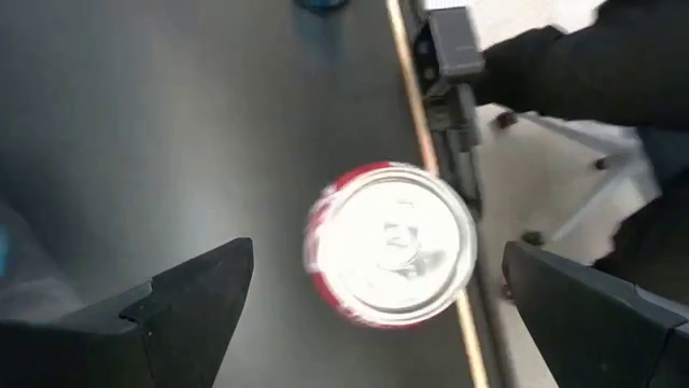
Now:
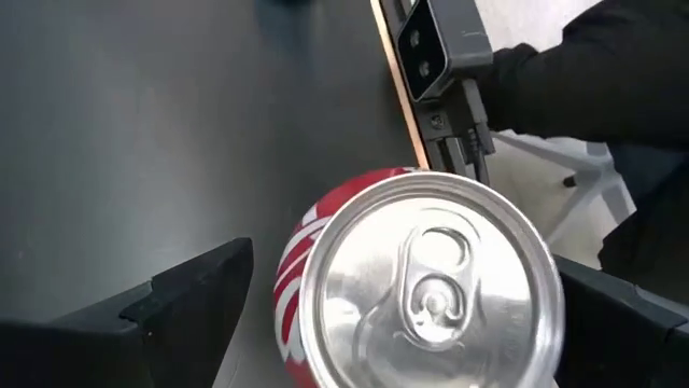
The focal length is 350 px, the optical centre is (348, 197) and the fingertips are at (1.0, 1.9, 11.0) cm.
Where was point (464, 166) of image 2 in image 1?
[459, 153]
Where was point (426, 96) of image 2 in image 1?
[431, 95]
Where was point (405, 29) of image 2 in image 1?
[418, 36]
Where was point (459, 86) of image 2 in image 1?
[455, 89]
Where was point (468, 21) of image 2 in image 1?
[462, 36]
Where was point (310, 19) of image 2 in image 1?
[341, 26]
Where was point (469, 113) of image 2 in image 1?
[462, 111]
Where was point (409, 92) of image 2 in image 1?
[420, 89]
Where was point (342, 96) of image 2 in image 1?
[363, 92]
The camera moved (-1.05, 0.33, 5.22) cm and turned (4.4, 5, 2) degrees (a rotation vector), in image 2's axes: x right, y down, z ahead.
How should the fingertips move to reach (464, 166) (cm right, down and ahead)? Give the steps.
Match in image 1: (459, 153)
Lens distortion: small
Corrected for the turn = (459, 153) rotated by (-4.4, -5, -2) degrees = (424, 178)
Shift in x = 424 - 464 = -40 px
Pixels from centre = 424 - 348 = 76 px
Depth = (focal length · move right - pixels from centre · move ahead) / shift = (350 · (-1.05) - 76 · 5.22) / (-40) = (-367.5 - 396.72) / (-40) = -764.22 / (-40) = 19.1 cm
Right of the camera = (x - centre x) · depth / focal length = (464 - 348) · 19.1 / 350 = 6.3 cm
Down from the camera = (y - centre y) · depth / focal length = (166 - 197) · 19.1 / 350 = -1.7 cm
Offset = (right, down, depth) - fingertips = (6.3, -1.7, 19.1) - (1.0, 1.9, 11.0) = (5.3, -3.6, 8.1) cm
Between the fingers? no
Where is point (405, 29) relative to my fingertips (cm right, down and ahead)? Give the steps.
Match in image 1: (418, 36)
Lens distortion: small
Corrected for the turn = (418, 36) rotated by (-4.4, -5, -2) degrees = (380, 68)
Shift in y = 68 - 29 = 39 px
Pixels from centre = 68 - 197 = -129 px
Depth = (focal length · move down - pixels from centre · move ahead) / shift = (350 · 0.33 - (-129) · 5.22) / 39 = (115.5 - (-673.38)) / 39 = 788.88 / 39 = 20.2 cm
Right of the camera = (x - centre x) · depth / focal length = (405 - 348) · 20.2 / 350 = 3.3 cm
Down from the camera = (y - centre y) · depth / focal length = (29 - 197) · 20.2 / 350 = -9.7 cm
Offset = (right, down, depth) - fingertips = (3.3, -9.7, 20.2) - (1.0, 1.9, 11.0) = (2.3, -11.6, 9.2) cm
Between the fingers? no
